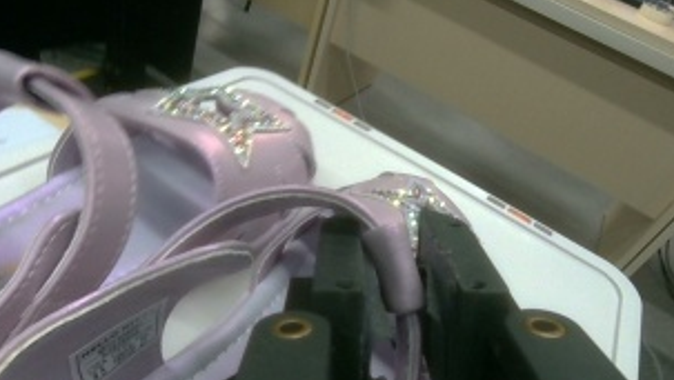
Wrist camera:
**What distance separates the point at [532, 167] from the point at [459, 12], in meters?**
0.963m

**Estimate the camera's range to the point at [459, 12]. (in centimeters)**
133.4cm

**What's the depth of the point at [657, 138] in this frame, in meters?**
1.244m

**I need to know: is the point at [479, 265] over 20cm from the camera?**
no

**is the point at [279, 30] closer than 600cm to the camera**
yes

